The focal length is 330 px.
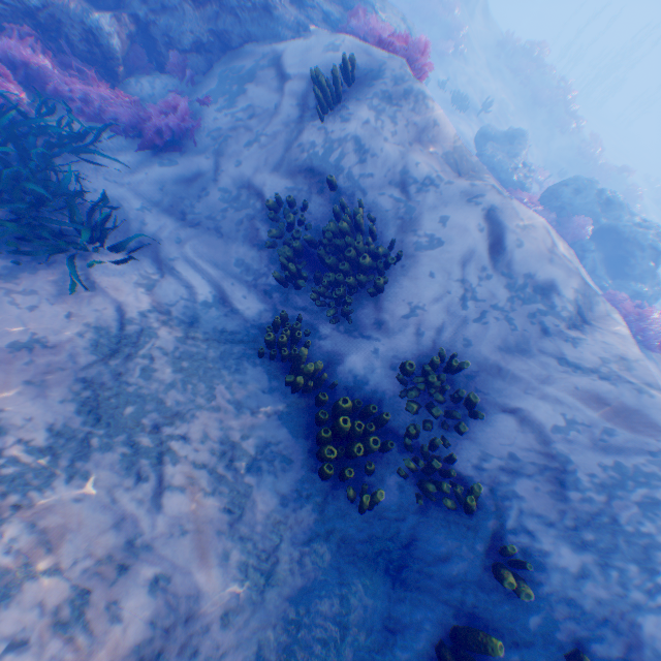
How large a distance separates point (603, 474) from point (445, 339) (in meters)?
2.63

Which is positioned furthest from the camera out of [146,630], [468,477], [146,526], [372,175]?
[372,175]

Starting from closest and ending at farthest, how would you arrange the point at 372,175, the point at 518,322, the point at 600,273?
1. the point at 518,322
2. the point at 372,175
3. the point at 600,273

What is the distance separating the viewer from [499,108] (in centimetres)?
2030

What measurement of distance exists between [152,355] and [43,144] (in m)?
5.04

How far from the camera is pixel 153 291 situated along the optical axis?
18.5 ft

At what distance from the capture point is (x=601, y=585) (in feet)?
12.2

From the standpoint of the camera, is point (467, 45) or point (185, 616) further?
point (467, 45)

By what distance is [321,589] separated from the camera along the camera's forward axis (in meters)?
3.77

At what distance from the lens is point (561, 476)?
168 inches

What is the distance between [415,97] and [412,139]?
821 millimetres

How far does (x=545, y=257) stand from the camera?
5805 mm

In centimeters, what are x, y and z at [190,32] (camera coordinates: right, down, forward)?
(-318, -678, 752)

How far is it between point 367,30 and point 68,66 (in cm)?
698

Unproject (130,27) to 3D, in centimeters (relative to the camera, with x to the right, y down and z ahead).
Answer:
(-423, -642, 700)

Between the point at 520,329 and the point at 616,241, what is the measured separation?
11.2 m

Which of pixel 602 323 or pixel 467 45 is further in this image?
pixel 467 45

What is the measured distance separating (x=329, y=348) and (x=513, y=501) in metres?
3.43

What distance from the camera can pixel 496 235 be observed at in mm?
5844

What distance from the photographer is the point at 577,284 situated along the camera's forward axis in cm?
579

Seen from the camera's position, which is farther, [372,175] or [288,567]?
[372,175]

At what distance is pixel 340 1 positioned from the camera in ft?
29.3

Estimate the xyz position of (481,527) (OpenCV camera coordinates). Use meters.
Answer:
(1.92, 2.49, 4.19)
